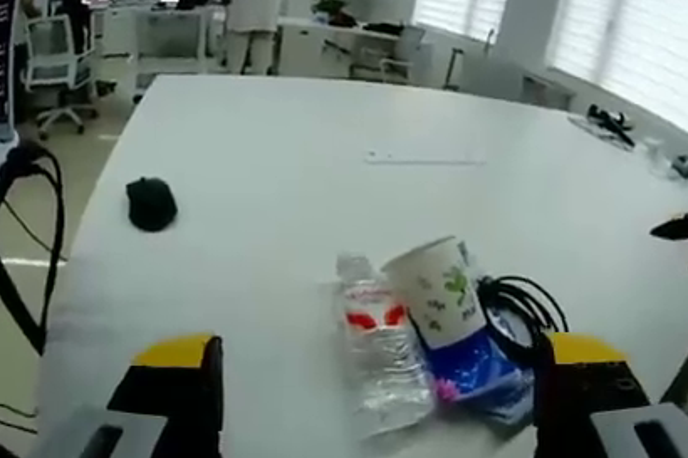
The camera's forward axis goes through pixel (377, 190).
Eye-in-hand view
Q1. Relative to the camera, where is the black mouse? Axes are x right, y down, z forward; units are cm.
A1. (-26.3, 3.3, 35.6)

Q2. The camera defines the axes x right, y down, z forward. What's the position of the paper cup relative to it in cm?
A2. (4.2, 7.6, 26.7)

